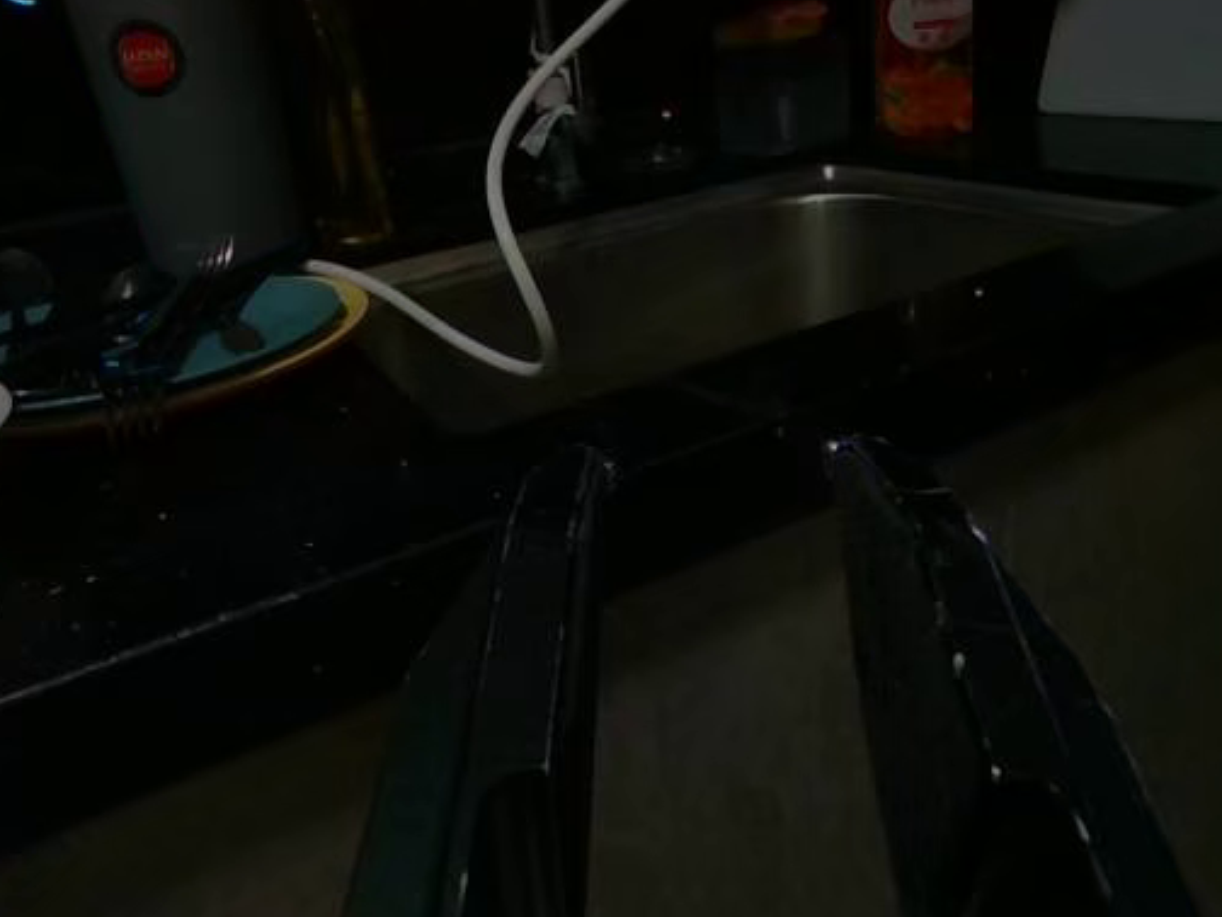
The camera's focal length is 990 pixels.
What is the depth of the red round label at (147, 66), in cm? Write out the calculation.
Actual size ≈ 4.2 cm
Edge pixels: (147, 25), (147, 93)
Size in pixels = 93 - 25 = 68 px
Depth = focal length · actual size / size in pixels = 990 · 4.2 / 68 = 61.1 cm
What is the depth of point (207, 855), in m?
0.328
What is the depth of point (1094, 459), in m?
0.533
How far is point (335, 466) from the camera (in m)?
0.381
